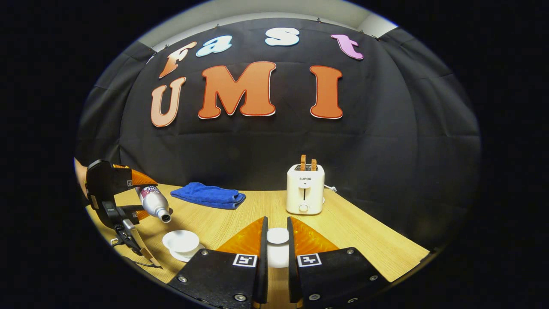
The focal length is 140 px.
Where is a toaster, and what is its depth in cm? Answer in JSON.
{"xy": [306, 180], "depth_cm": 42.7}
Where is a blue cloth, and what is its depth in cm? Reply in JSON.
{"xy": [206, 195], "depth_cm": 56.0}
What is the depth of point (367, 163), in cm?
60.3
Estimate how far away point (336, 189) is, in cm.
71.6
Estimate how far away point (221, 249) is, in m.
0.078
